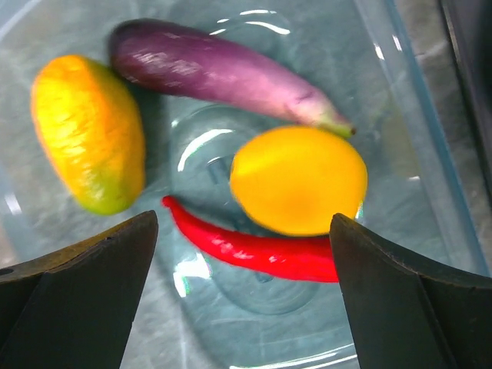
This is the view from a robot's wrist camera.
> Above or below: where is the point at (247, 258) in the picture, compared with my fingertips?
Below.
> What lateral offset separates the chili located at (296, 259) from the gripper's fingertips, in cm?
Right by 3.5 centimeters.
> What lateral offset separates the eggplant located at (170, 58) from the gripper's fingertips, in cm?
Left by 4.5 centimeters.
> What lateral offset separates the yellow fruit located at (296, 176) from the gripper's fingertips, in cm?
Right by 3.1 centimeters.
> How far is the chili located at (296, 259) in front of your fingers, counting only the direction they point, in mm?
10 millimeters.
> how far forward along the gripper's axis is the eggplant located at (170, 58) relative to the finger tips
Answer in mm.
94 millimeters.
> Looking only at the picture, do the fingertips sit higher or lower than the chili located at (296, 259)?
Higher.
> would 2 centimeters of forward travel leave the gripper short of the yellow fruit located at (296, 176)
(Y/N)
Y.
